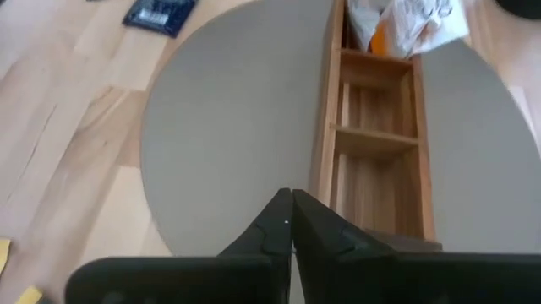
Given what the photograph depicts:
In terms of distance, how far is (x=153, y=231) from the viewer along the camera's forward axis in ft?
0.710

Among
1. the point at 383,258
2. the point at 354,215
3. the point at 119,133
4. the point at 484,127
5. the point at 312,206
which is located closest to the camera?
the point at 383,258

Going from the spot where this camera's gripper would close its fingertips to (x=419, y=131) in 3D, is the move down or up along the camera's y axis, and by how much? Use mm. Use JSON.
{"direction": "up", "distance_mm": 36}

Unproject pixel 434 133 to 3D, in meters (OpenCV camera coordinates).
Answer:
(0.162, -0.020, 0.266)

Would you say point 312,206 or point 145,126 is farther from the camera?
point 145,126

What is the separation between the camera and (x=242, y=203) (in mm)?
229

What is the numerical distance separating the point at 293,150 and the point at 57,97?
232 mm

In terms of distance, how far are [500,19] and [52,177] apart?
0.522 metres

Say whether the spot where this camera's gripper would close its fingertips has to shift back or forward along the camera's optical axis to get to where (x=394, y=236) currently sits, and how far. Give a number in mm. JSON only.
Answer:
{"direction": "forward", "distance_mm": 52}

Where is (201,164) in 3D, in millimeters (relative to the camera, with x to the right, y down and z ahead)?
(-58, 9, 241)

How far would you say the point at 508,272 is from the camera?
0.035 m

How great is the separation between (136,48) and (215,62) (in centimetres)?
8.8

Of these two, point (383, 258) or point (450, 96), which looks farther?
point (450, 96)

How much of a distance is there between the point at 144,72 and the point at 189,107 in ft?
0.217

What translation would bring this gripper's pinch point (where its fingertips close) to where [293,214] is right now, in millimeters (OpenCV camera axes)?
(-2, 0, -24)

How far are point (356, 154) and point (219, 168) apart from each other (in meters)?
0.119

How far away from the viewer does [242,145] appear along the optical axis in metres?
0.250

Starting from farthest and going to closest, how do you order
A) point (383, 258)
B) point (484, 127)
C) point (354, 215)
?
point (484, 127)
point (354, 215)
point (383, 258)

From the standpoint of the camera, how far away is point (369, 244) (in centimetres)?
6.3

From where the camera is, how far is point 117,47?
0.290 metres

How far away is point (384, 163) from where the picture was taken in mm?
237

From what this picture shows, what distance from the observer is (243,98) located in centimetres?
27.1

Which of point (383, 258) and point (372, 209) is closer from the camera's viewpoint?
point (383, 258)

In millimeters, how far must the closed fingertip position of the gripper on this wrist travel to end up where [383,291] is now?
68

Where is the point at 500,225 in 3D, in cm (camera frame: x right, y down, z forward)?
(20.0, 6.1, 23.2)

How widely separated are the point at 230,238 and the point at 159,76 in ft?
0.580

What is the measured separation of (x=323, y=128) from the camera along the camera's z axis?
214mm
